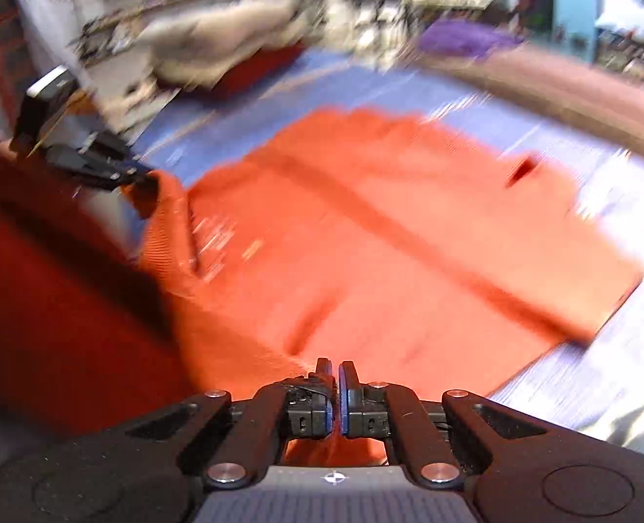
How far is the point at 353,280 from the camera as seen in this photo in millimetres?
322

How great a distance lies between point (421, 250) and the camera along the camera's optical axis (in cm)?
34.0

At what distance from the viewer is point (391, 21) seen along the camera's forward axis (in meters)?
3.59

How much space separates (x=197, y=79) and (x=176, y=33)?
0.10m

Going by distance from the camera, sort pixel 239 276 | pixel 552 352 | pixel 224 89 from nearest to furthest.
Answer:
1. pixel 552 352
2. pixel 239 276
3. pixel 224 89

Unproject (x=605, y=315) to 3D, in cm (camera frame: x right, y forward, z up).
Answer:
(24.1, 23.8, -4.3)

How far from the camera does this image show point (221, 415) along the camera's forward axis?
79 mm

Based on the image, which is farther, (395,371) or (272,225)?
(272,225)

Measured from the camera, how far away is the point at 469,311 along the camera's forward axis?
0.931 feet

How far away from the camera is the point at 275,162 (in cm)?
47.0

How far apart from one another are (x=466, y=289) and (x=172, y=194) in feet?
0.98

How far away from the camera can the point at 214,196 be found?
434mm

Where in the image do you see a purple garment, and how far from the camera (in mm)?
(463, 38), 970 mm

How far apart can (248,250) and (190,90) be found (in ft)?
1.44

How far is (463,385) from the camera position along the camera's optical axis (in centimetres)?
23.4

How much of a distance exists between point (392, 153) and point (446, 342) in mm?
267

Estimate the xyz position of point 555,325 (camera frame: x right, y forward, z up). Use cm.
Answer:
(19.1, 25.0, -5.1)

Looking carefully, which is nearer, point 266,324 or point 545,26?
point 266,324
